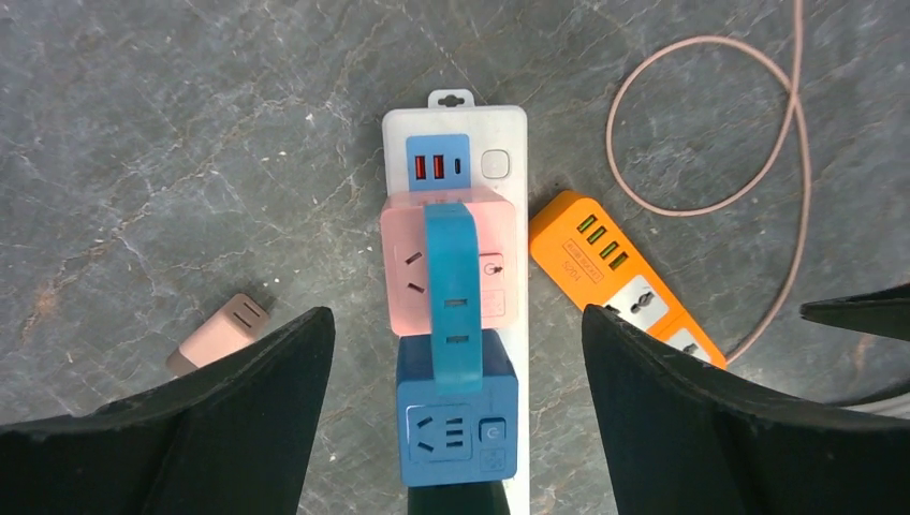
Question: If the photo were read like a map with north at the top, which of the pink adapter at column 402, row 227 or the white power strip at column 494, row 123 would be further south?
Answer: the pink adapter

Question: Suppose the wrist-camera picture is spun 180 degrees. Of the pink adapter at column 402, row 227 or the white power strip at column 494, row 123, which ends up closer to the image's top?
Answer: the pink adapter

